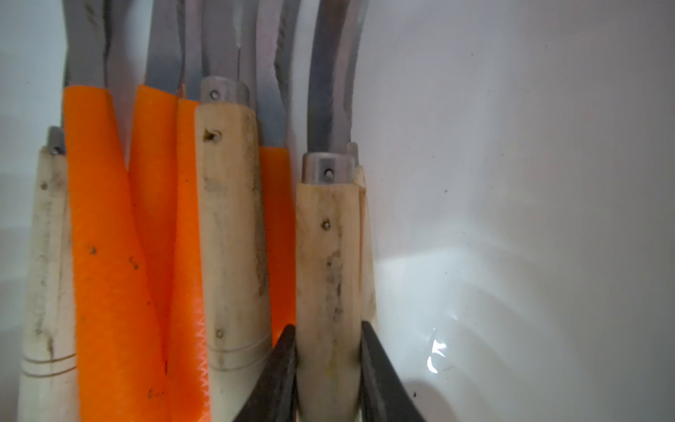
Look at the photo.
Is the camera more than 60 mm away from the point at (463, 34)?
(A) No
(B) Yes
(B) Yes

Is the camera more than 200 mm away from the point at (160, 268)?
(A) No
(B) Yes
(A) No

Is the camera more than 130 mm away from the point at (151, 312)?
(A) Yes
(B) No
(B) No

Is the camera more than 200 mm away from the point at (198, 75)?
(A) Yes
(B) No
(B) No

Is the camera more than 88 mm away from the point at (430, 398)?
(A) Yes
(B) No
(A) Yes

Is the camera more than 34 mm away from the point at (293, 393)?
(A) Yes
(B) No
(A) Yes

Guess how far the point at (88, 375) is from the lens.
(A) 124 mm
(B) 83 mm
(B) 83 mm

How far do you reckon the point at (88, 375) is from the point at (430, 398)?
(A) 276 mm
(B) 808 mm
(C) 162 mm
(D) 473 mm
(C) 162 mm

